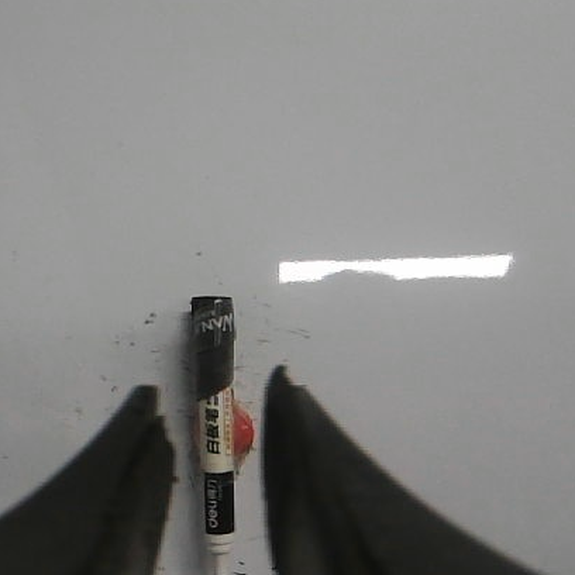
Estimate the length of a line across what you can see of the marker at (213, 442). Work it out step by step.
True size ~ 12.4 cm
Endpoints: (213, 296), (213, 560)
Size in pixels = 560 - 296 = 264 px
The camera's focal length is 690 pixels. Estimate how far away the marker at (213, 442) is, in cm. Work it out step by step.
Distance = focal length * true size / size in pixels = 690 * 12.4 / 264 = 32.4 cm
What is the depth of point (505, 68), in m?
0.355
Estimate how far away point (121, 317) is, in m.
0.354
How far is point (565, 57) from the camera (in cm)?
35.5
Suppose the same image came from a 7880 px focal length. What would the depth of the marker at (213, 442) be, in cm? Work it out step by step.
Distance = focal length * true size / size in pixels = 7880 * 12.4 / 264 = 370.1 cm
